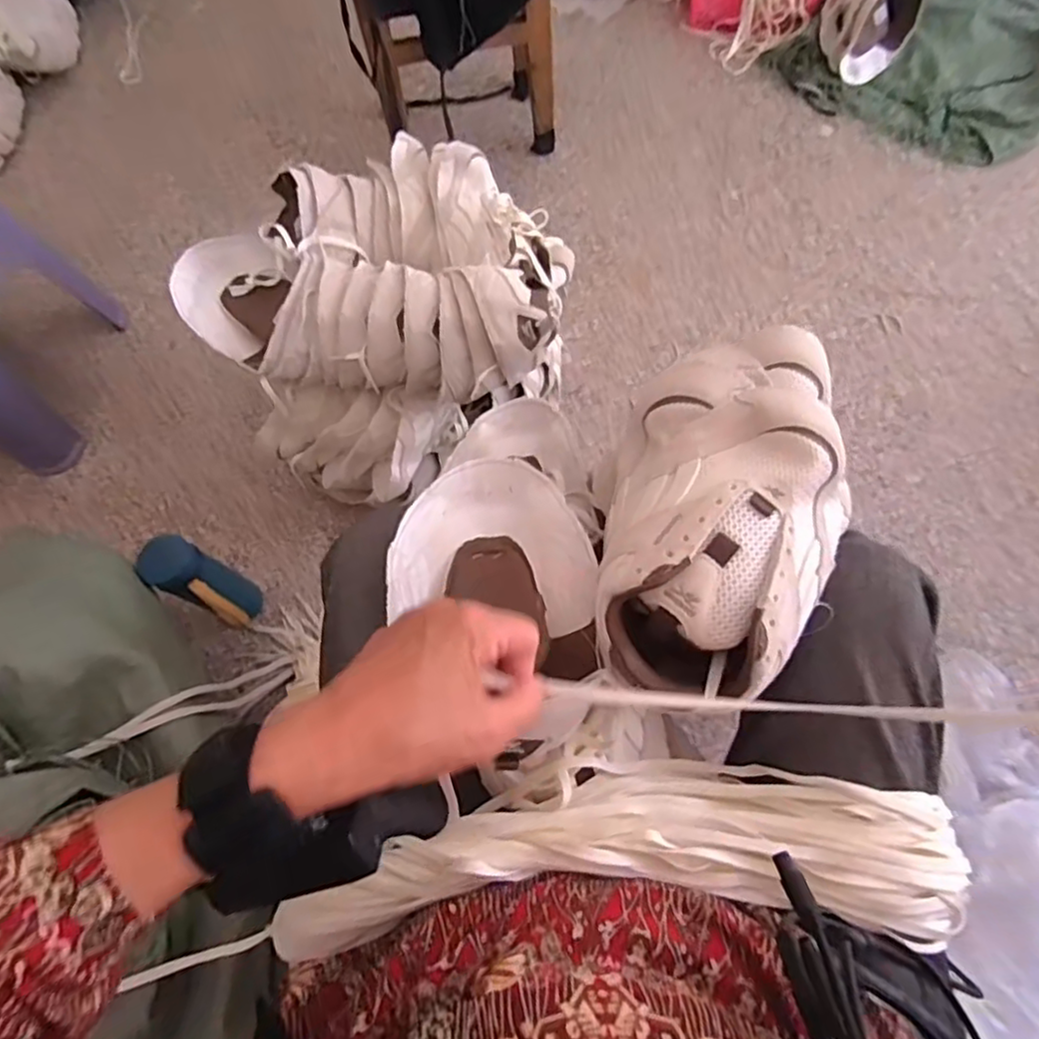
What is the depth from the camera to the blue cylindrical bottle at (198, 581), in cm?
82.7
